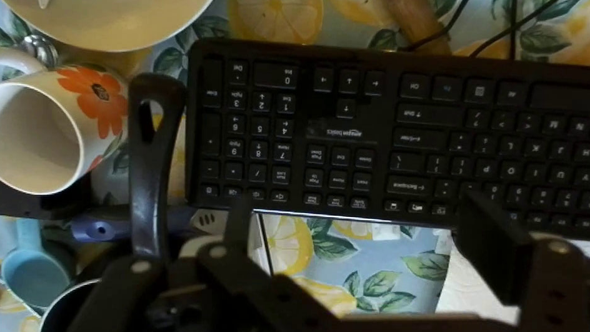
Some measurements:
- Need depth of the flowered mug at pixel 40,117 from the camera.
- 35.9 centimetres
- Need depth of the spot at pixel 569,104 from the camera.
- 34.8 centimetres
- Need depth of the black keyboard at pixel 422,135 from the camera.
- 35.6 centimetres
- Need depth of the arrow keys at pixel 347,85 from the camera.
- 34.5 centimetres
- Need depth of the spot at pixel 269,212 from the camera.
- 37.9 centimetres
